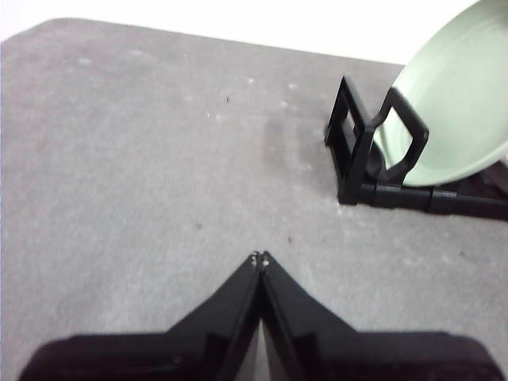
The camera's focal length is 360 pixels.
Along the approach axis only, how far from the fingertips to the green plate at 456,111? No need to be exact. 235 mm from the fingertips.
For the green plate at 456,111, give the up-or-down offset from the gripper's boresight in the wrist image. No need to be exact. Moving 22 mm up aligns it.
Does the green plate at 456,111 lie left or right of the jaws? Right.
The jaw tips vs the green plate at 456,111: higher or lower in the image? In the image, the jaw tips appear lower than the green plate at 456,111.
